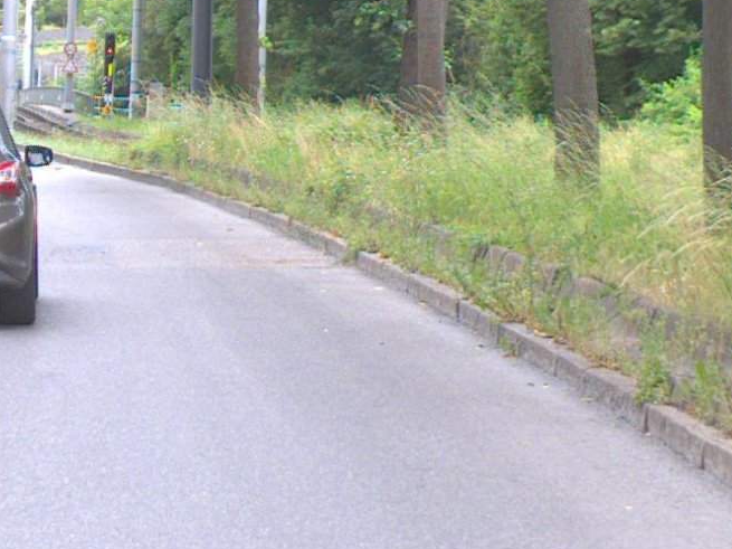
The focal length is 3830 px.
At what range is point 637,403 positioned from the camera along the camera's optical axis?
58.8 ft

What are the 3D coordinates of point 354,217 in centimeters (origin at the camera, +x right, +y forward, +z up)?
(-11, 3669, 54)

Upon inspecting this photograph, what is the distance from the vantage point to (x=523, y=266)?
26726mm

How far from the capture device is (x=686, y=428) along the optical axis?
16.3m

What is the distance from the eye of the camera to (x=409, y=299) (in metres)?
26.5

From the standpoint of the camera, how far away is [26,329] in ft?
76.0

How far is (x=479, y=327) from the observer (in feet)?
78.3

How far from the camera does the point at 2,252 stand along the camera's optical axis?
74.4 ft

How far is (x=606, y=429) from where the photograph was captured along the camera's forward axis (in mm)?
16893

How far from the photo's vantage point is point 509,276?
25.1 m
